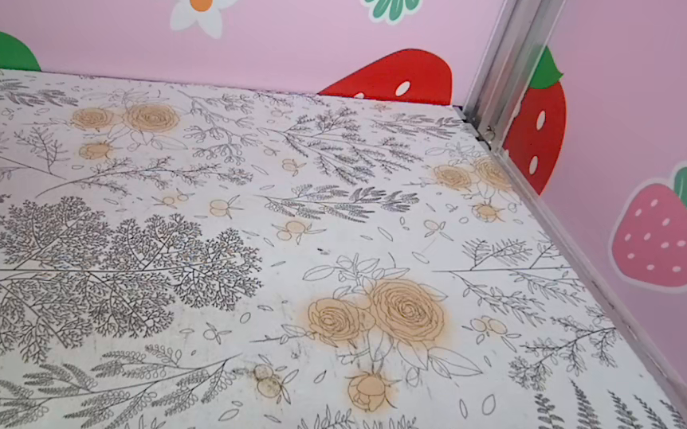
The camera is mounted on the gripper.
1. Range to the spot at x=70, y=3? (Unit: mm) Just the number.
402
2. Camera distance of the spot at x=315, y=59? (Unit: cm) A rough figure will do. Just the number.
48
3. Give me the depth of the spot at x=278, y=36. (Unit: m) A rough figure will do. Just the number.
0.46
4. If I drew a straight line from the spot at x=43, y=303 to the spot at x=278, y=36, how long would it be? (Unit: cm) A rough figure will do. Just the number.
31
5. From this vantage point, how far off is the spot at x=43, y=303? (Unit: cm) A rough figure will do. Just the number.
23
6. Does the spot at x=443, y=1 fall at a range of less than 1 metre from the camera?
yes
